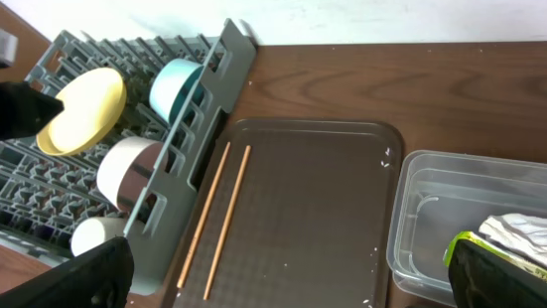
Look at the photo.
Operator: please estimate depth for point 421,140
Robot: 44.6 centimeters
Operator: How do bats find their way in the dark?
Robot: Many bats use echolocation, making sounds and listening for the echoes.
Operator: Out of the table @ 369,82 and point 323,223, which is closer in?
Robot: point 323,223
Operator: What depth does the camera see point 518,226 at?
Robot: 33.3 centimeters
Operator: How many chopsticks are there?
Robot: There are two chopsticks.
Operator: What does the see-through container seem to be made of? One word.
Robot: Plastic
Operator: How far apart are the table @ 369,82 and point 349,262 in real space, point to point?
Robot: 28.5 centimeters
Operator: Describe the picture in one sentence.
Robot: A grey dish rack with colourful dishes, a dark tray with a pair of chopsticks, and a clear plastic container sit on a brown wooden surface.
